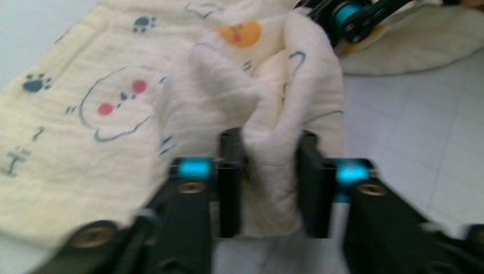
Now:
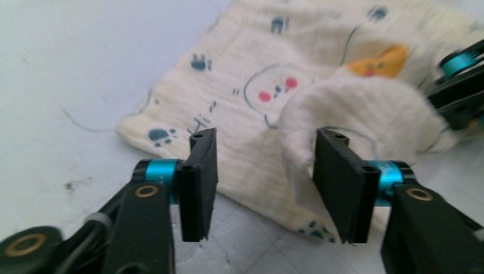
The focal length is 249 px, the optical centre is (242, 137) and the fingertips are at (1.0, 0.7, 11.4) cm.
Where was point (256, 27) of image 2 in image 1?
[116, 30]
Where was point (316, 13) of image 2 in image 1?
[184, 8]
